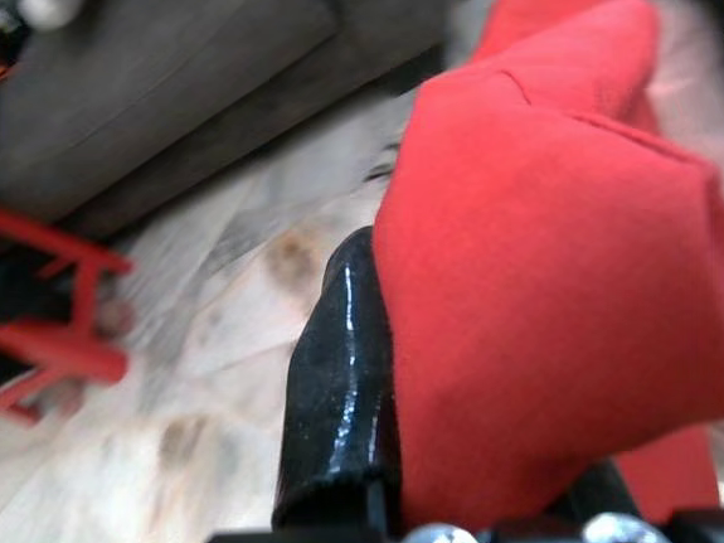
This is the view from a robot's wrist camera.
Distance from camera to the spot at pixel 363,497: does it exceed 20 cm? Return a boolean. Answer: False
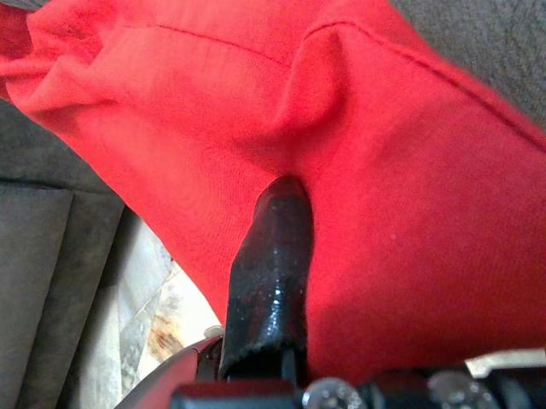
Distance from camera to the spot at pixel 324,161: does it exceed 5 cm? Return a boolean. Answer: True
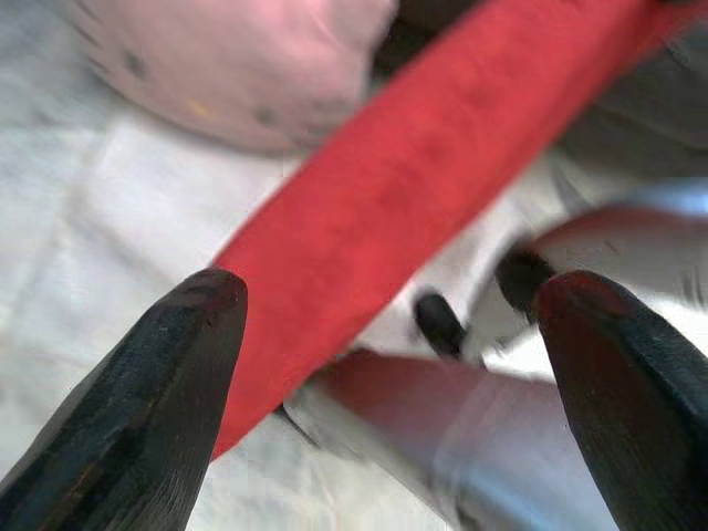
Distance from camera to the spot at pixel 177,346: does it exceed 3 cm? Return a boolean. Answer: True
